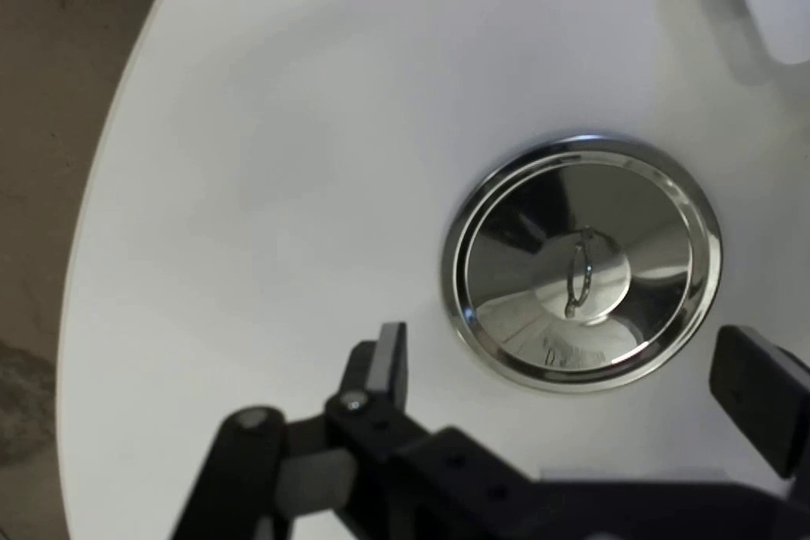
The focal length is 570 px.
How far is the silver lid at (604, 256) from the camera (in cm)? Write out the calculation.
Real span ≈ 9.9 cm
Endpoints: (451, 310), (714, 219)
Apparent span = √((714 - 451)² + (310 - 219)²) = 278 px
Depth = focal length · real span / apparent span = 570 · 9.9 / 278 = 20.3 cm
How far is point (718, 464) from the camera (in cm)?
24.0
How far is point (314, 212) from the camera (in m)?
0.21
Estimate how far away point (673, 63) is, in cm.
18.3
